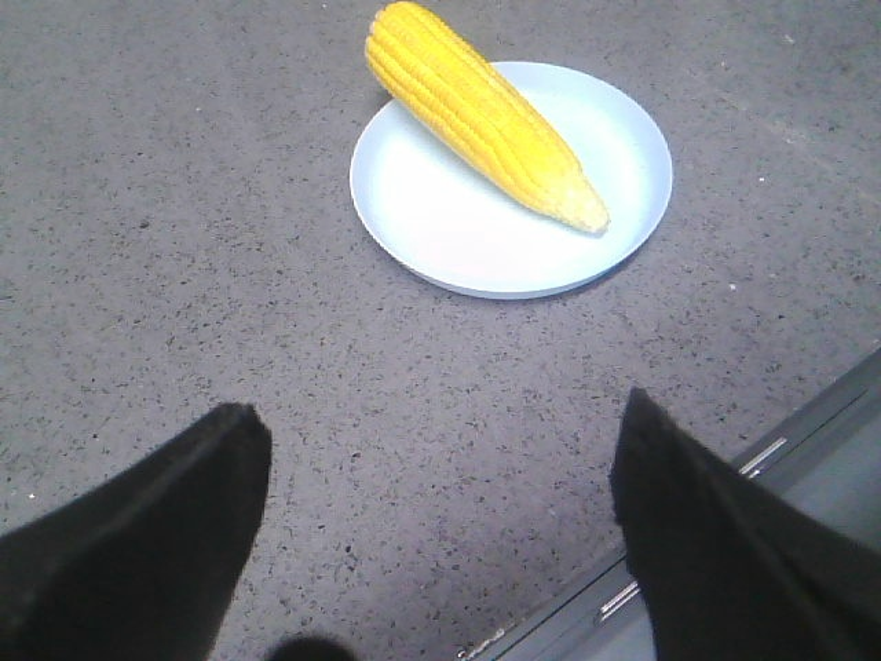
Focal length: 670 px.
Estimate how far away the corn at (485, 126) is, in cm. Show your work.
Real size: about 4.6 cm
Opposite edges: (460, 155), (517, 92)
Size in pixels = sqrt((517 - 460)^2 + (155 - 92)^2) = 85 px
Depth = focal length * real size / size in pixels = 670 * 4.6 / 85 = 36.3 cm
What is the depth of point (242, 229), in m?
0.398
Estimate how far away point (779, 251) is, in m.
0.366
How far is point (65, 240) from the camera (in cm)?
40.2
